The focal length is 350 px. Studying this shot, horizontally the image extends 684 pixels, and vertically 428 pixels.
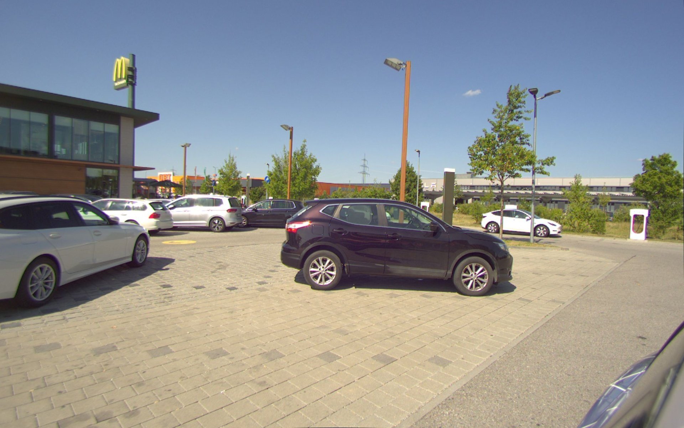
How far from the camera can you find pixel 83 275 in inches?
223

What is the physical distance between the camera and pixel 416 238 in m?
6.06

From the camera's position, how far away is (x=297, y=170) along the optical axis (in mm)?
23137

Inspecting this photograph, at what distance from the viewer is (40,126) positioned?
1285 inches

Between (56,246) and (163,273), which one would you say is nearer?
(56,246)

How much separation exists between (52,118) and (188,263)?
32.5 meters

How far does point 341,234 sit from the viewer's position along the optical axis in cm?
607

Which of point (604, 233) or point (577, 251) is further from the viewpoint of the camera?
point (604, 233)

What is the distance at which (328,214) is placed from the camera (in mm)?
6128

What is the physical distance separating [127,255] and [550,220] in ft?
73.1

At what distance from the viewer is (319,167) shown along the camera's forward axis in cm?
2326

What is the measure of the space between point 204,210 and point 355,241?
11952 mm

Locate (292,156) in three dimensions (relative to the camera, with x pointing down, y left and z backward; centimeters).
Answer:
(-359, 311, -2451)

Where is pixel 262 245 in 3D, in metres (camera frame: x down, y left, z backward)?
(1.12, 2.48, -11.66)

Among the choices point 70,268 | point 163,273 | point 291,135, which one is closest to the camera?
point 70,268

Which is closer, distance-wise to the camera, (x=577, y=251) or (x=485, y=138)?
(x=577, y=251)

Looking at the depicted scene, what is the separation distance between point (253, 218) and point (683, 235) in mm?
25797

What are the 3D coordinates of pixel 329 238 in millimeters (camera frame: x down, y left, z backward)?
(463, 139, -6036)

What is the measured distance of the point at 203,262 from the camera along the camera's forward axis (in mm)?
8250

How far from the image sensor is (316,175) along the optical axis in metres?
23.2

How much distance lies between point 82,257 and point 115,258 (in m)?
1.00

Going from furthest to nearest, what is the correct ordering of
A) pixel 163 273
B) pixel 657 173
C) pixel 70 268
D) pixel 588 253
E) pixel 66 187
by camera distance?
pixel 66 187 > pixel 657 173 > pixel 588 253 > pixel 163 273 > pixel 70 268

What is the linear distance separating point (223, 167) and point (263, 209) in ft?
42.2
